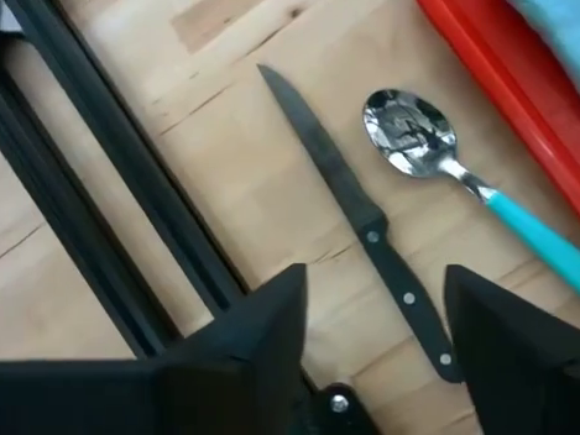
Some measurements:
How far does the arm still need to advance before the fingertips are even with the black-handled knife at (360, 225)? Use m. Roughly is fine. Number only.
0.12
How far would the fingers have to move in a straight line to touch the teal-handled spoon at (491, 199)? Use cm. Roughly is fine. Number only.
13
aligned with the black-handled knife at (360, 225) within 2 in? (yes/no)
yes
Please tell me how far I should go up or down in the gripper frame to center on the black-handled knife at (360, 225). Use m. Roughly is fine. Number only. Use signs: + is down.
0.03
